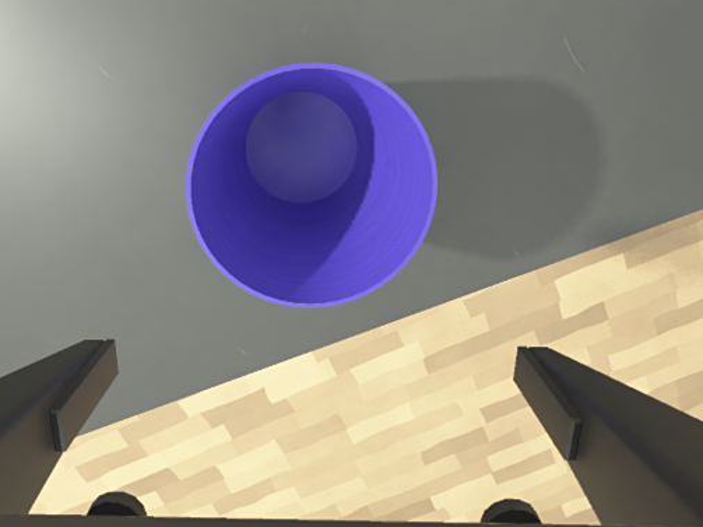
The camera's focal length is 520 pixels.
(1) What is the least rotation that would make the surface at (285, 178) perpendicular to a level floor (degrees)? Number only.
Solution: 90
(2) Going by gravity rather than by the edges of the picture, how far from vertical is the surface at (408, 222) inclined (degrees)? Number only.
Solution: 7
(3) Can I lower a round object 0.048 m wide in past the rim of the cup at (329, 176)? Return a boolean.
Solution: True
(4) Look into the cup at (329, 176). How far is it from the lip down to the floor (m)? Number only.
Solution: 0.081
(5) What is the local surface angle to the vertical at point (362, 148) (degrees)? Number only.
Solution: 12
